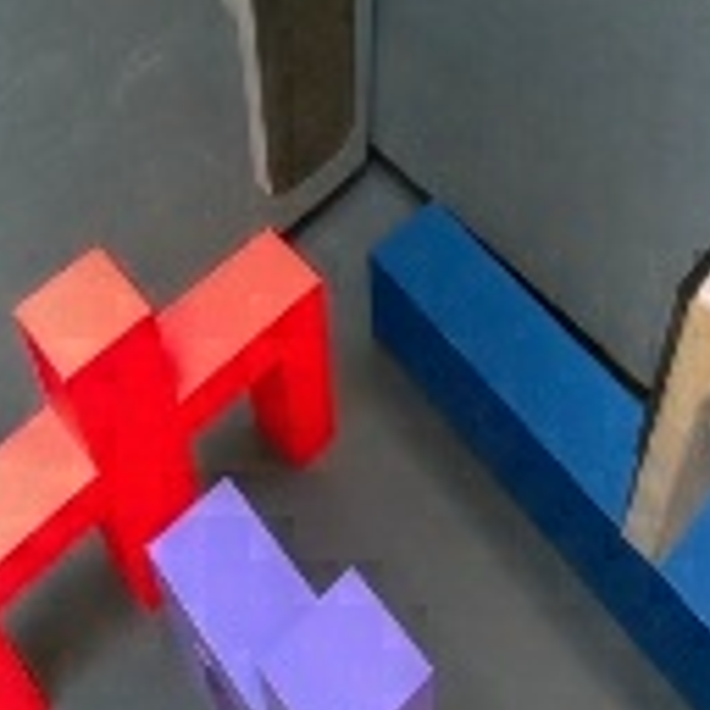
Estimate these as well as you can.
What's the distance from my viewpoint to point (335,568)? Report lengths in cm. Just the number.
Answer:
33
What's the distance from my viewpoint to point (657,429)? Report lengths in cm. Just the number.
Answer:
13
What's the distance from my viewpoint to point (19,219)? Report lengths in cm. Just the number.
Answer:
37
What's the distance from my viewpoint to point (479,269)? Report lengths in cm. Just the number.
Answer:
36
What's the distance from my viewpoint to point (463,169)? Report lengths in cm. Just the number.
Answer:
42
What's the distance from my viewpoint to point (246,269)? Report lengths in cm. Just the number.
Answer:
32
